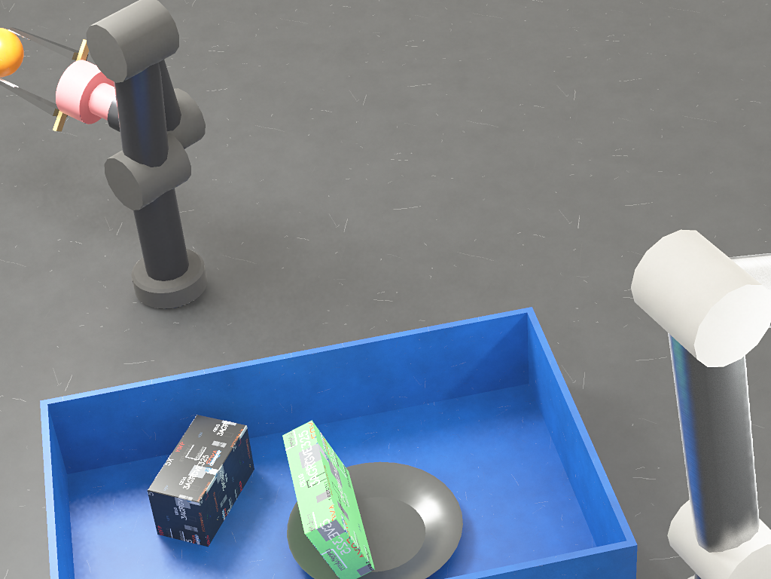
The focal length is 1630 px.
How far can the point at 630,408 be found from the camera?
6.582 ft

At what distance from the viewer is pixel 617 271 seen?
7.275 feet

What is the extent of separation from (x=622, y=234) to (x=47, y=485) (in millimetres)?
901

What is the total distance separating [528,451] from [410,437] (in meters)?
0.145

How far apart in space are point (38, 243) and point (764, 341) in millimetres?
1037

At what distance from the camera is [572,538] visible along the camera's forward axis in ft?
6.053

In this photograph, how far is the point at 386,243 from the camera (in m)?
2.303

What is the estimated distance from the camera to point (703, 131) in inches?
96.93

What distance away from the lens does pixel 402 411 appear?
2029 mm

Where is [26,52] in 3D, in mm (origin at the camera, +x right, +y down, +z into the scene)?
(-617, -407, 2798)

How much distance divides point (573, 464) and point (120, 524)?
53.4 cm

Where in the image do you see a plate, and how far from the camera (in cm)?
[392, 522], 187.9 cm

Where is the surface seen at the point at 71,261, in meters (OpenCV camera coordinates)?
(-0.448, -0.039, 2.324)

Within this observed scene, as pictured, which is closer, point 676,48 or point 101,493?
point 101,493

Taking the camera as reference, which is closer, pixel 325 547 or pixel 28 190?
pixel 325 547

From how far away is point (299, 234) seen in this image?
7.659 feet

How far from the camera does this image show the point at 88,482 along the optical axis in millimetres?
1971

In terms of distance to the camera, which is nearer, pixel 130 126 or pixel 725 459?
pixel 725 459
